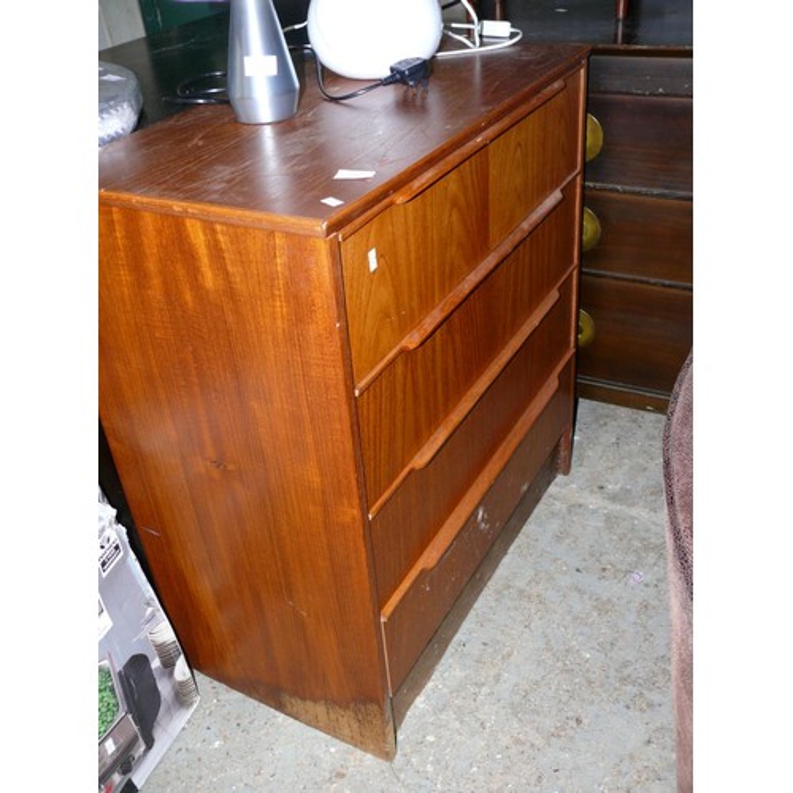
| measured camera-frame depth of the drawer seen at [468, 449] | 1.72 m |
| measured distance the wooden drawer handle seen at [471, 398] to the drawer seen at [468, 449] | 0.08 m |
